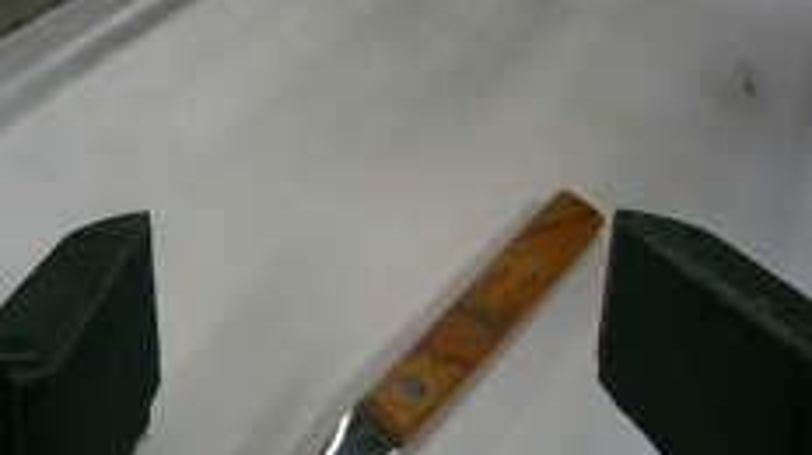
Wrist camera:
Q: I'm curious how wide the riveted wooden knife handle at pixel 460,341 is. Roughly is fine. Tell me briefly.
A: The true width of the riveted wooden knife handle at pixel 460,341 is 14 millimetres.
